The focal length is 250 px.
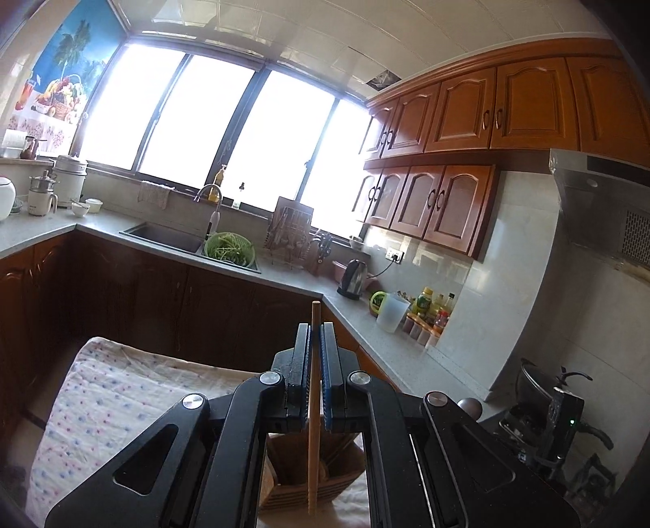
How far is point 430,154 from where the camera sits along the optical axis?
1.068 metres

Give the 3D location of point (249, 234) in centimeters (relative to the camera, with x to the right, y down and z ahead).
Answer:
(-43.4, -22.0, 167.3)

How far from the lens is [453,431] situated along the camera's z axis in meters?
0.052

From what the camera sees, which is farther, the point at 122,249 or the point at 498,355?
the point at 122,249

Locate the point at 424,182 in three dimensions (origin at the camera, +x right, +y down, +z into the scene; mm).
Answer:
(610, -459, 1220)

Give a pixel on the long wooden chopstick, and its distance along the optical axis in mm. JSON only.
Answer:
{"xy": [313, 426], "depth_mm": 107}

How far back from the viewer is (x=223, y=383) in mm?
489

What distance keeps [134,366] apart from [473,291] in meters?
1.142

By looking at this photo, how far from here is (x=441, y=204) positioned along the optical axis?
107.0 centimetres

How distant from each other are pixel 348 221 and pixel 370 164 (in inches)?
21.97

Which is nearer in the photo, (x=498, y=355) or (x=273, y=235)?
(x=498, y=355)

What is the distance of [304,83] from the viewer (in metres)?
1.666

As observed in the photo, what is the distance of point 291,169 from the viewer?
185.4cm

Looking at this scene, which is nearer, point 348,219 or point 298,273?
point 298,273

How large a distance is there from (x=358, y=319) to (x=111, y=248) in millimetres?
1271

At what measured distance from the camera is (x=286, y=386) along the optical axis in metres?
0.078

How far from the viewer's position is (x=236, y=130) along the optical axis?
1.630m

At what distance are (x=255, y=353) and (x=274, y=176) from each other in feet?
4.182

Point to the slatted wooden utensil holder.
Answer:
[317,479]
